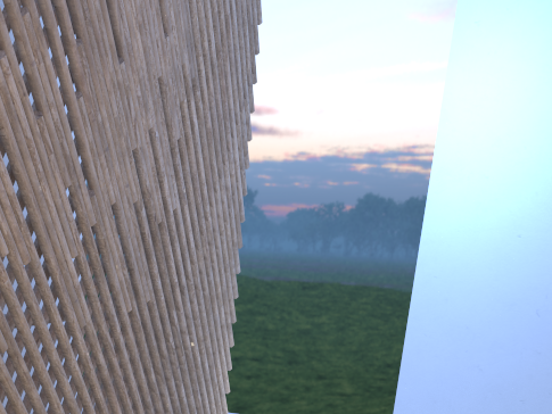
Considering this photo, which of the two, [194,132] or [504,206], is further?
[504,206]

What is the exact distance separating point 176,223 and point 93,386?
0.98 meters

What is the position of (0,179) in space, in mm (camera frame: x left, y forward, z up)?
(625, 2343, 70)

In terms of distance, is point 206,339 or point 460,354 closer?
point 206,339

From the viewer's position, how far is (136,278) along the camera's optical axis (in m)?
3.35

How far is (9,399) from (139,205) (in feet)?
3.52

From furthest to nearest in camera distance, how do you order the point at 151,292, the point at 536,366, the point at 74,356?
the point at 536,366 → the point at 151,292 → the point at 74,356

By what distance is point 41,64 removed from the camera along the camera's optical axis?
8.46 feet

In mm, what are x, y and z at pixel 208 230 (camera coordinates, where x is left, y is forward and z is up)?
(275, 4271, -83)

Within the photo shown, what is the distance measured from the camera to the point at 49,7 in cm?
263

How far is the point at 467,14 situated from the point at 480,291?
6.83 feet

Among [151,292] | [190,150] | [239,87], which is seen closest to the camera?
[151,292]

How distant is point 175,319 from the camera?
3827mm

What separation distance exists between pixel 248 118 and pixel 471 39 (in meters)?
4.67

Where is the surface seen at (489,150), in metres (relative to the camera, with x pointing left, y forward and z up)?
(-1.74, 8.99, 0.37)

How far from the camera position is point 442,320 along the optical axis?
8985mm

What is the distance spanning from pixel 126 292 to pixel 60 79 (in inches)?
29.2

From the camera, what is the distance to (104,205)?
301cm

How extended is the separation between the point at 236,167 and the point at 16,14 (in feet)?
7.47

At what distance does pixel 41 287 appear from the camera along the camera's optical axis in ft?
8.51

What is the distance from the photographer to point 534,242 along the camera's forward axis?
28.9 feet

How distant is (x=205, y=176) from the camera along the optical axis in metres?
4.20

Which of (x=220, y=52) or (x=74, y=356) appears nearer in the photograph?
(x=74, y=356)
